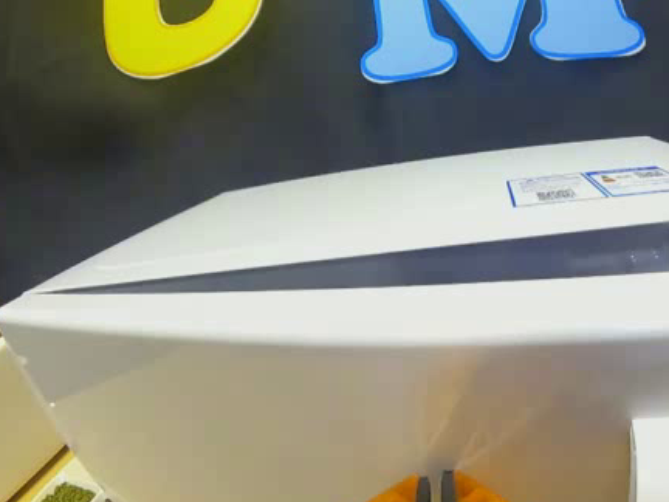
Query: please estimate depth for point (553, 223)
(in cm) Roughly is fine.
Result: 15
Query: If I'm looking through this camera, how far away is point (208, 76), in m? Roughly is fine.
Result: 0.63
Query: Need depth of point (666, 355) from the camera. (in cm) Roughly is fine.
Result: 9
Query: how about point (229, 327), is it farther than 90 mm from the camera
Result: yep
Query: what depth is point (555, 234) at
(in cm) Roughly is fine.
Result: 14
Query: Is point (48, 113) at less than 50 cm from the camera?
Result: nope
